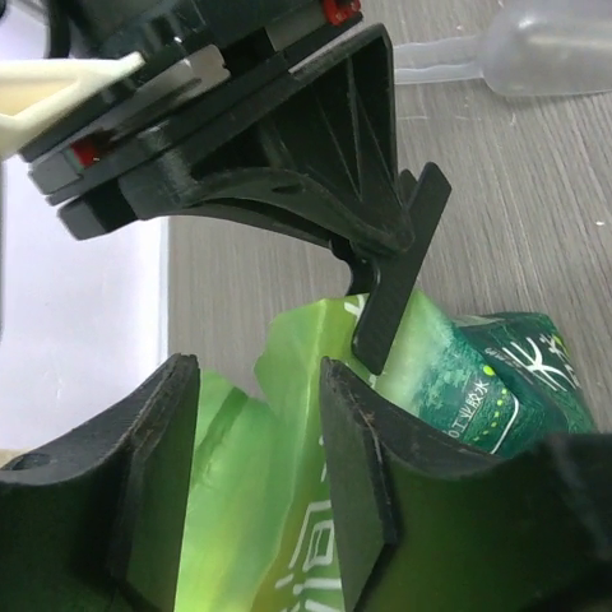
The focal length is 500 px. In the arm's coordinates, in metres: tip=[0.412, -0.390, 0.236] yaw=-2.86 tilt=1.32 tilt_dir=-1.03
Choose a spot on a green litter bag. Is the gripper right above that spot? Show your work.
Green litter bag: pixel (492, 381)
Going straight down, the gripper lands at: (406, 400)
Gap right in the image: about 0.027 m
Gap up in the image: about 0.007 m
Image right, in the arm's axes = (cos(yaw), sin(yaw)) = (cos(-2.86), sin(-2.86)) = (-0.961, -0.278)
Image up, in the arm's axes = (-sin(yaw), cos(yaw)) = (0.278, -0.961)
Move = gap right * image right + gap up * image up = 0.027 * (-0.961, -0.278) + 0.007 * (0.278, -0.961) = (-0.024, -0.014) m
New position = tip + move = (0.412, -0.390) + (-0.024, -0.014) = (0.388, -0.404) m
Distance to move = sqrt((-0.024)^2 + (-0.014)^2) = 0.028 m
Lined up (within 0.02 m)? 0.028 >= 0.02, so no
